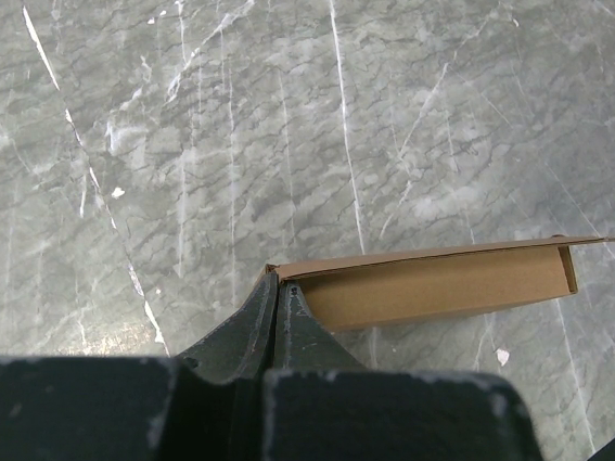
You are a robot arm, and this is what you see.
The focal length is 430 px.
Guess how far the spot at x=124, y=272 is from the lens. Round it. The distance between the lens and the spot at x=124, y=272 is 0.22 m.
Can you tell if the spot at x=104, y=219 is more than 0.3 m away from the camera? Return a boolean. False
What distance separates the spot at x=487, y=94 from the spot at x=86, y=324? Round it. Straight-line distance, the spot at x=487, y=94 to the spot at x=86, y=324: 0.30 m.
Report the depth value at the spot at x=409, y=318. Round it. The spot at x=409, y=318 has a depth from the camera of 0.16 m.
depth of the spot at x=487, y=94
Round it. The distance from the camera to the spot at x=487, y=94 is 0.31 m.
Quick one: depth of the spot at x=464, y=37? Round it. The spot at x=464, y=37 is at a depth of 0.33 m.
